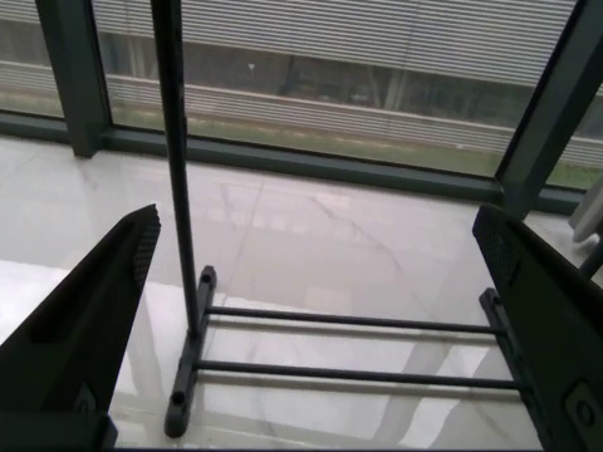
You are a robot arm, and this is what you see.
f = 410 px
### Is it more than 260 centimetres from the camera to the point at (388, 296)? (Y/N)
N

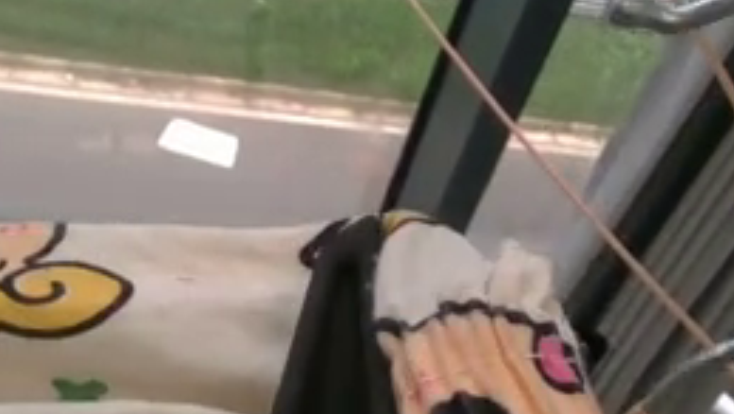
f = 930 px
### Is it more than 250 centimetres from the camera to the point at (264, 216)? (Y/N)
N

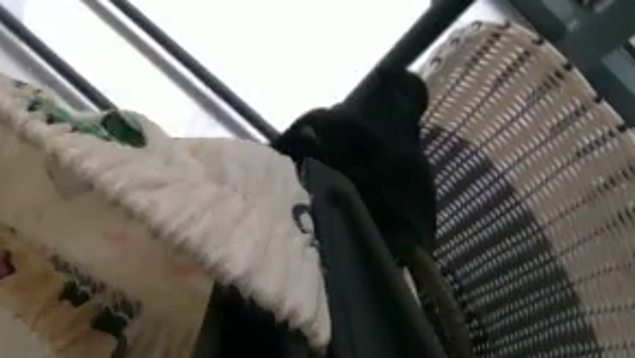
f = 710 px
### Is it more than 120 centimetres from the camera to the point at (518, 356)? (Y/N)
N

